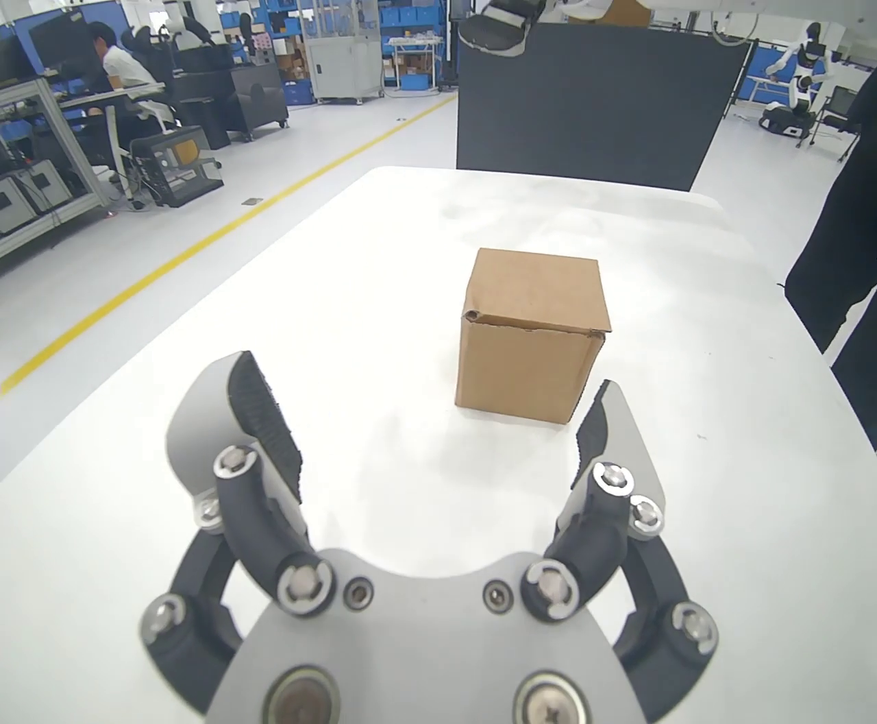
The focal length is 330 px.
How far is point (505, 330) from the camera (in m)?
0.18
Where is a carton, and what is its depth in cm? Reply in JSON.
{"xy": [530, 336], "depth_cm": 18.5}
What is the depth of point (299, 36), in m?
5.12
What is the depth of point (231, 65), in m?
3.29
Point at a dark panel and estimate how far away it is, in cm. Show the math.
Position in the image: (590, 103)
Edge pixels: (459, 85), (724, 112)
Size in the image = sqrt((724 - 459)**2 + (112 - 85)**2) = 266 px
Physical size ~ 73.5 cm
Distance from the camera = focal length * physical size / size in the image = 330 * 73.5 / 266 = 91.2 cm
